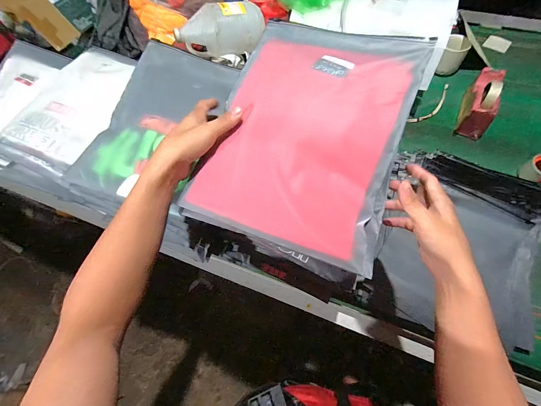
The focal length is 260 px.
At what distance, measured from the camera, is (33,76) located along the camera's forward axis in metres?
0.760

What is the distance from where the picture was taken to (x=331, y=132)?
336mm

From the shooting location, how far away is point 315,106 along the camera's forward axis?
347 mm

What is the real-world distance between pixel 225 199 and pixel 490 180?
652 millimetres

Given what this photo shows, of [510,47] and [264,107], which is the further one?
[510,47]

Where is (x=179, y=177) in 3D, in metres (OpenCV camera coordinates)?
(-0.122, -0.035, 0.348)

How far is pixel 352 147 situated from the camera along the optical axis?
331mm

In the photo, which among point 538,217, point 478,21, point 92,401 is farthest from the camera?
point 478,21

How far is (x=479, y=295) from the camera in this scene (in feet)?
0.973

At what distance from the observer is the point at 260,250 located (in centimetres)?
47.8

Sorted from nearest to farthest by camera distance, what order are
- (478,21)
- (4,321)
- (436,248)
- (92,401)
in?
1. (92,401)
2. (436,248)
3. (478,21)
4. (4,321)

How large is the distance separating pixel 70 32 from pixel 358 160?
4.329 ft

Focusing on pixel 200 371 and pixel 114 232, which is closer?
pixel 114 232

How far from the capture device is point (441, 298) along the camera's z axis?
1.098 ft

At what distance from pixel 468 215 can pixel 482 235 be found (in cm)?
5.2

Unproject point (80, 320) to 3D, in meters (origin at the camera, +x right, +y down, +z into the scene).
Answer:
(-0.214, 0.132, 0.298)

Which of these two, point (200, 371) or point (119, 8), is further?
point (200, 371)

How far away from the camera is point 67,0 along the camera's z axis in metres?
0.938

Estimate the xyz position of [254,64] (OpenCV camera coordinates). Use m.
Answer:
(-0.026, -0.215, 0.401)

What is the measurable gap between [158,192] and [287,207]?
165mm

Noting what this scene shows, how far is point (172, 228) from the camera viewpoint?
47.0 centimetres

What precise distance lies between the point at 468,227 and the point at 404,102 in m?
0.452

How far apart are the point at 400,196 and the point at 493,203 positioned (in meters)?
0.458
